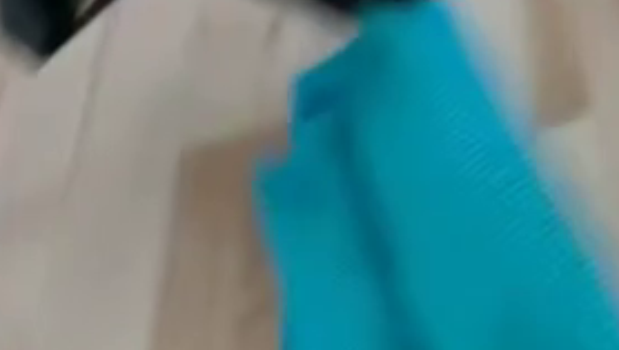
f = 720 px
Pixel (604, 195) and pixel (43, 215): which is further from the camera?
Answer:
Pixel (43, 215)
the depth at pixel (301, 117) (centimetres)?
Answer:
23.0 cm
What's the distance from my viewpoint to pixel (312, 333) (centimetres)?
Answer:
18.7 cm
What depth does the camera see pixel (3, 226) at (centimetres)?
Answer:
26.8 cm
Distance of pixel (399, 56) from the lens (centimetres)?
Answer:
19.2 cm
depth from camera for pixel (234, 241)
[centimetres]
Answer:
22.3 cm
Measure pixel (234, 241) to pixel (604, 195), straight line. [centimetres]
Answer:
10.9 cm
